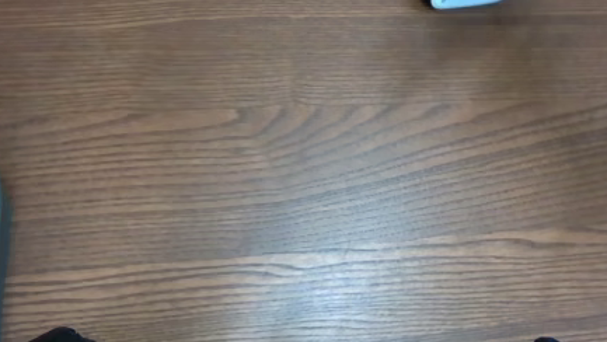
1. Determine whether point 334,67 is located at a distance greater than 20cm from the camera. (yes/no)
Yes.
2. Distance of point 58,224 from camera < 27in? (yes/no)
Yes.
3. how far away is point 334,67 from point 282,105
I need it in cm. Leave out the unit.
6
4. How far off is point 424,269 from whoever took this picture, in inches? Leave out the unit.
14
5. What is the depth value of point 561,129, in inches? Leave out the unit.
16
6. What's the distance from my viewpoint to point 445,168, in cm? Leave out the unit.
38
